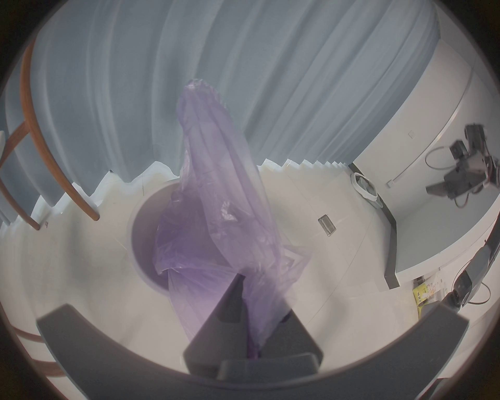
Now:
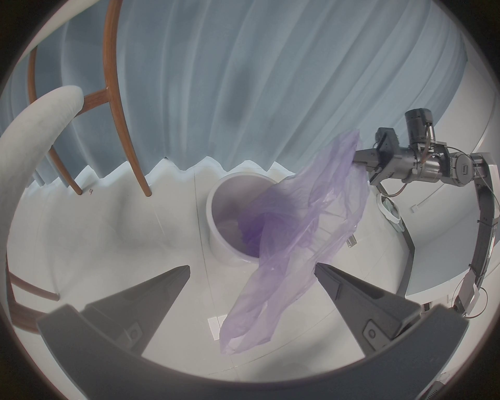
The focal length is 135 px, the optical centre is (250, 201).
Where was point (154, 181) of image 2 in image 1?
[101, 201]
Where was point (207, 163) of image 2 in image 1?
[157, 169]
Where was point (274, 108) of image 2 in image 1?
[221, 94]
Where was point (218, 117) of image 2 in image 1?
[155, 114]
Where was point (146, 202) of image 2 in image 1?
[95, 227]
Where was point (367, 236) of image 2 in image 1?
[346, 220]
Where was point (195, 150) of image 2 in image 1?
[137, 158]
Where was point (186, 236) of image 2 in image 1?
hidden
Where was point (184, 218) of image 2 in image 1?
hidden
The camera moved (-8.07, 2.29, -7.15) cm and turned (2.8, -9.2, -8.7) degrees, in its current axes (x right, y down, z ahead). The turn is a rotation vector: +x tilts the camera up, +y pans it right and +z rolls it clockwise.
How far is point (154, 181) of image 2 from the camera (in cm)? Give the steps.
In image 1: (101, 201)
Lens distortion: too large to triangulate
Estimated depth ≈ 49.2 cm
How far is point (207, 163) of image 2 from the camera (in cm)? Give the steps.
In image 1: (157, 169)
Lens distortion: too large to triangulate
Estimated depth ≈ 64.0 cm
